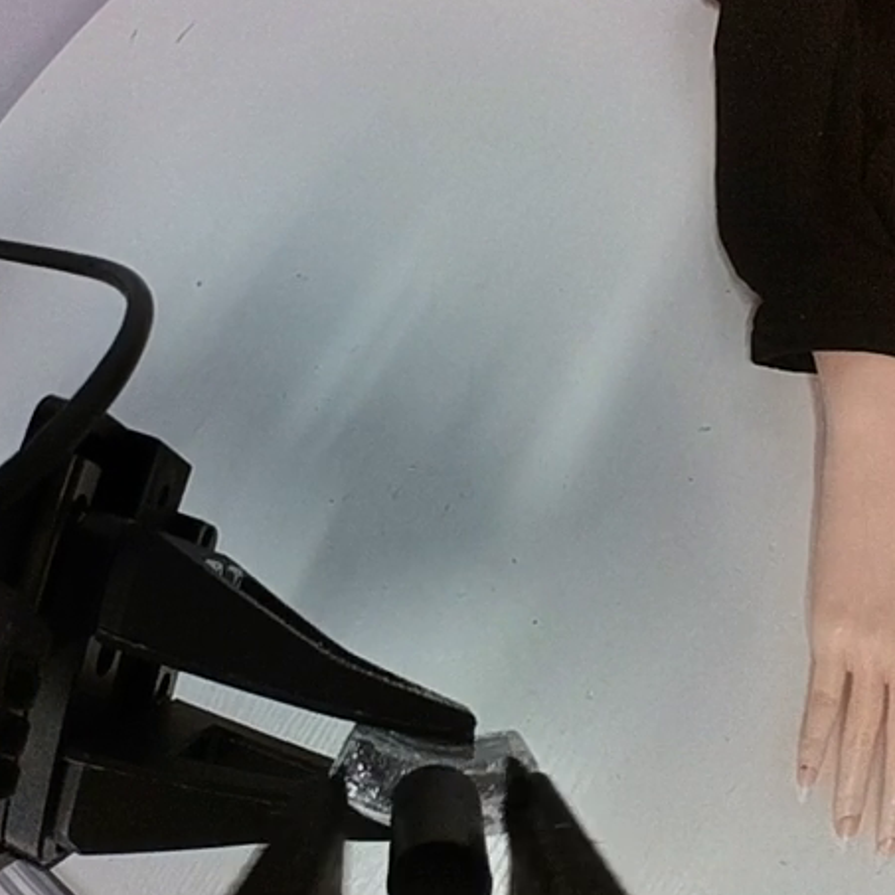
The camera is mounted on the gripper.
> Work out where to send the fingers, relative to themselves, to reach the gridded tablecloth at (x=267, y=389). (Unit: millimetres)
not visible
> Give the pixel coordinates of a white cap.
not visible
